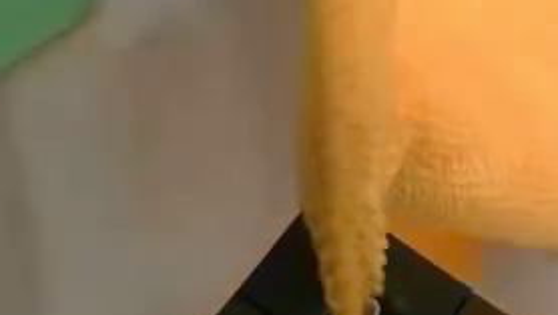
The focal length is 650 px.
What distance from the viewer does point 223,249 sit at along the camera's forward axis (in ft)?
0.96

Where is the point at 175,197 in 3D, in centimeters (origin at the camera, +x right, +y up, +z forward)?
(-4.7, -1.8, 29.8)

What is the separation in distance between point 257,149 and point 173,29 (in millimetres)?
72

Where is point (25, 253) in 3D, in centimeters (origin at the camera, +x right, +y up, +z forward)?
(-11.2, -4.2, 29.1)

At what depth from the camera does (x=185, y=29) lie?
0.31 m

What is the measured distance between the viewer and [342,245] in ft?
0.30

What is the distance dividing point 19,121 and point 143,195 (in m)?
0.07

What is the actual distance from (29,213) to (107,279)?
47mm

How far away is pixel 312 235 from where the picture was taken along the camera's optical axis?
93 millimetres

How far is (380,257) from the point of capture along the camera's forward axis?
0.09 metres

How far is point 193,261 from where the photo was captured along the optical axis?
29.3cm

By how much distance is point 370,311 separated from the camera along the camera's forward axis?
8.2 cm

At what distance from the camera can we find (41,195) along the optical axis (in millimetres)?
296

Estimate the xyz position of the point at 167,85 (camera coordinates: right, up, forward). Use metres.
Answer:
(-0.052, 0.034, 0.308)

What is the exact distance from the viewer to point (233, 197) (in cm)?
29.9

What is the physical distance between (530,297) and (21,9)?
272 mm
